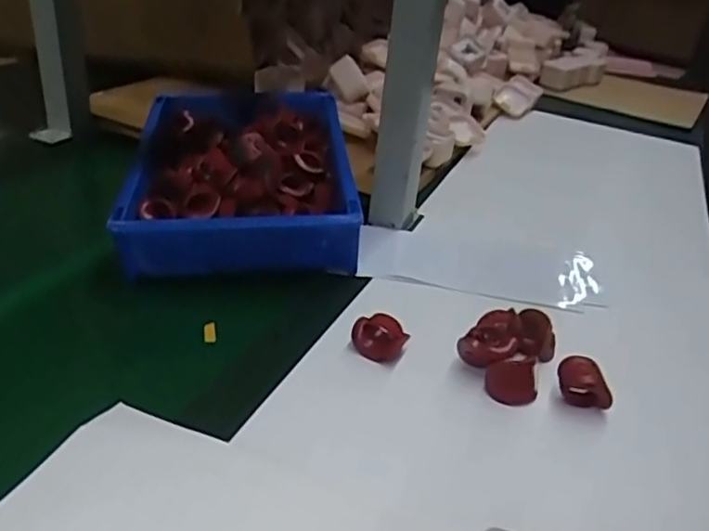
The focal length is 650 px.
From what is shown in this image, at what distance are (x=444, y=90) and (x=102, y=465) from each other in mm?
686

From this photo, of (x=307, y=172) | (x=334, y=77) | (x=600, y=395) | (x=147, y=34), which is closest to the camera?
(x=600, y=395)

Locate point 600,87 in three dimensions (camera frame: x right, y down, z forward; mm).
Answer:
(454, -327, 1198)

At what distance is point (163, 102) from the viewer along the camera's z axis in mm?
752

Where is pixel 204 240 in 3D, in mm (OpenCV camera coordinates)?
(-125, -21, 544)

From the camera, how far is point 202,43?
0.964m

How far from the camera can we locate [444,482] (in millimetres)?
931

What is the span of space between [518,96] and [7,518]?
92.0 centimetres

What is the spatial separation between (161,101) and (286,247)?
0.316 metres

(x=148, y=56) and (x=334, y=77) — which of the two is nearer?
(x=334, y=77)

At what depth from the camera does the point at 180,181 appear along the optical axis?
2.011 ft

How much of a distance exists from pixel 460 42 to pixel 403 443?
710 millimetres

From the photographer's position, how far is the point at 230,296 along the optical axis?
0.599 m

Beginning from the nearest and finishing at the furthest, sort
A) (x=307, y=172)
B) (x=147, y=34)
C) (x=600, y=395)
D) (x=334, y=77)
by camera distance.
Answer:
(x=600, y=395) → (x=307, y=172) → (x=334, y=77) → (x=147, y=34)

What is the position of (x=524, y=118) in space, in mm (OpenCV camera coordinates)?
(264, -228, 1011)

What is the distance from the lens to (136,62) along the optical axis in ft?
3.417

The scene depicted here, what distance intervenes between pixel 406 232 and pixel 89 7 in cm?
69.6

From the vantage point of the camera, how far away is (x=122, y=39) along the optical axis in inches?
40.54

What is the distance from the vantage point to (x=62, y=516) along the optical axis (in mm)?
531

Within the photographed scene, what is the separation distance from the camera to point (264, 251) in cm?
55.6

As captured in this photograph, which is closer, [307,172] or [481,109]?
[307,172]

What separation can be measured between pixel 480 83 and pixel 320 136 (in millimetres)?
423

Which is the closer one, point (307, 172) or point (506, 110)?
point (307, 172)
